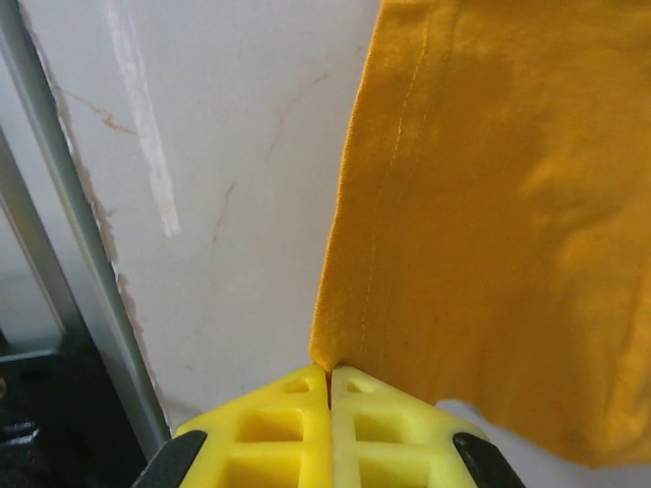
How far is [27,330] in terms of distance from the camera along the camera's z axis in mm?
143

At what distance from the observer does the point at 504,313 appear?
14.9cm

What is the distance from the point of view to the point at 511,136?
4.92 inches

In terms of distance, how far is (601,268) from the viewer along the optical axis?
145 mm

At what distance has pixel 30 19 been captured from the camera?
106 mm

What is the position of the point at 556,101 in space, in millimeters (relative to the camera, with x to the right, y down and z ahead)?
(72, -44, 123)

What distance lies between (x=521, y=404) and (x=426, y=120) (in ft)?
0.401

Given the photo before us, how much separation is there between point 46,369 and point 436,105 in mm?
165

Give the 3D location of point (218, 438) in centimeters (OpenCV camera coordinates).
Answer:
(-1.6, 3.0, 6.2)

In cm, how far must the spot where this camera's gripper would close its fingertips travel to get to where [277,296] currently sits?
5.5

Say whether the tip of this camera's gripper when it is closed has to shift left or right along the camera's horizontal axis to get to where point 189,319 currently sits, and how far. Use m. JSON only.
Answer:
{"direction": "left", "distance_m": 0.050}

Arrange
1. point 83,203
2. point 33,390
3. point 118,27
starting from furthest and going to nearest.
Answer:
point 33,390
point 83,203
point 118,27

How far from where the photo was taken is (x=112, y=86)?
113 mm

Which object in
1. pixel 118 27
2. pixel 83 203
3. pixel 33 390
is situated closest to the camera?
pixel 118 27

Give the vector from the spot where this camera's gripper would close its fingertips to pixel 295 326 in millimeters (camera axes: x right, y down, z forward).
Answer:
(-12, -3, 55)

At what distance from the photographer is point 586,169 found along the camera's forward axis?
0.131 m

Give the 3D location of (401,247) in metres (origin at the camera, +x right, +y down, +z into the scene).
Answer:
(0.025, 0.001, 0.131)

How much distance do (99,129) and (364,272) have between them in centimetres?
9.1

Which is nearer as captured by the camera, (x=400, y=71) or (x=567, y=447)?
(x=400, y=71)

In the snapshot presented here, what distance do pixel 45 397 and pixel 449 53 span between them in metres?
0.186

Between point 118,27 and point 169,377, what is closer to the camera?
point 118,27

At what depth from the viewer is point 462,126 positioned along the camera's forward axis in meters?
0.121

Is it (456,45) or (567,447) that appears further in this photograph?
(567,447)

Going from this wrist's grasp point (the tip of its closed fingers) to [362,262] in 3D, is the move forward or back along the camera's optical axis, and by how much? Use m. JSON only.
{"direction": "forward", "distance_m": 0.034}

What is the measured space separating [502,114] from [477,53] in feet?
0.066

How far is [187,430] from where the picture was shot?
0.211 ft
